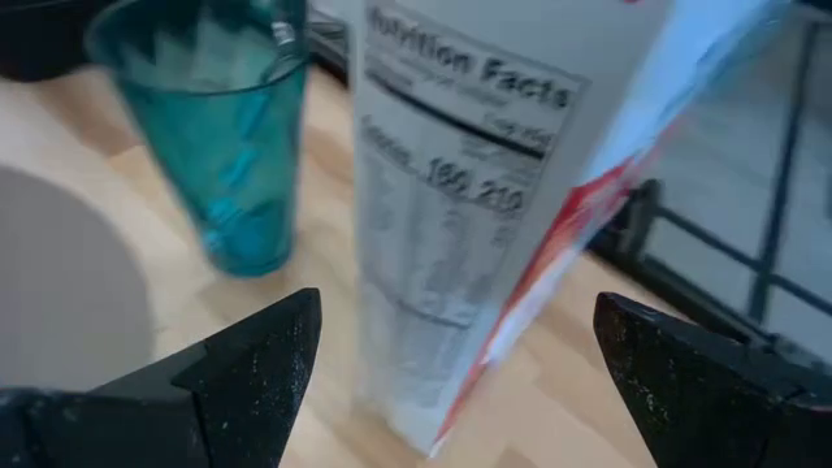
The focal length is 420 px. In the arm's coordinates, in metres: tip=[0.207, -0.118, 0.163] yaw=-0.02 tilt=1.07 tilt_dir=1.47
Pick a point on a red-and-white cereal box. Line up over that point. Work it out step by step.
Red-and-white cereal box: pixel (481, 195)
Going straight down, the gripper lands at: (396, 463)
Gap right in the picture: about -0.002 m
Gap up in the picture: about 0.009 m
Picture right, in the arm's axes = (cos(yaw), sin(yaw)) = (cos(-0.02), sin(-0.02)) = (1.000, -0.020)
Picture up, in the arm's axes = (-sin(yaw), cos(yaw)) = (0.020, 1.000)
Move = gap right * picture right + gap up * picture up = -0.002 * (1.000, -0.020) + 0.009 * (0.020, 1.000) = (-0.002, 0.009) m
New position = tip + move = (0.207, -0.118) + (-0.002, 0.009) = (0.205, -0.109) m
Length of the move = sqrt((-0.002)^2 + 0.009^2) = 0.009 m
Lined up already (within 0.02 m)? 0.009 < 0.02, so yes
